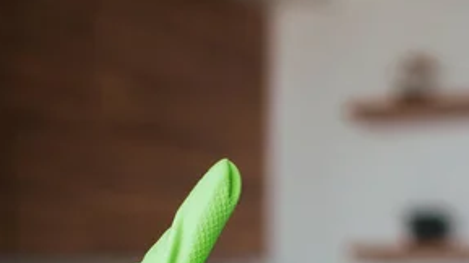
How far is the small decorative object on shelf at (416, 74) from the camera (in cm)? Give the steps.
Endpoints: (416, 52), (416, 102)
Physical size ≈ 14.1 cm
Apparent size = 102 − 52 = 50 px
Focal length ≈ 1100 px
Depth = focal length × physical size ÷ apparent size = 1100 × 14.1 ÷ 50 = 310.2 cm
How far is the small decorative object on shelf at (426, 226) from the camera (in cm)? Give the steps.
Endpoints: (405, 224), (451, 224)
Physical size ≈ 12.9 cm
Apparent size = 451 − 405 = 46 px
Depth = focal length × physical size ÷ apparent size = 1100 × 12.9 ÷ 46 = 308.5 cm
